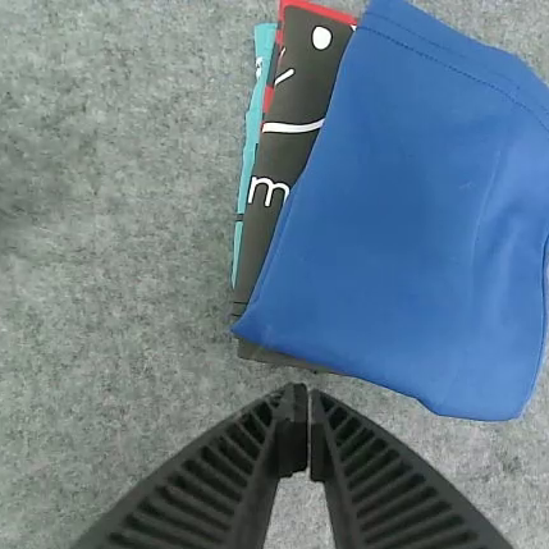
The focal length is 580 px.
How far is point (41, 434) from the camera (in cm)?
27.9
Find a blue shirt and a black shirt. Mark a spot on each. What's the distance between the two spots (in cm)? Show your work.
Blue shirt: at (426, 218), depth: about 26.7 cm
Black shirt: at (292, 115), depth: about 27.8 cm
Offset in the image plane: about 8.1 cm
Depth offset = 27.8 - 26.7 = 1.1 cm
Straight-line distance = sqrt(offset in the image plane^2 + depth offset^2) = sqrt(8.1^2 + 1.1^2) = 8.2 cm
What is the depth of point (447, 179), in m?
0.269
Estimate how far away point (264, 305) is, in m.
0.256
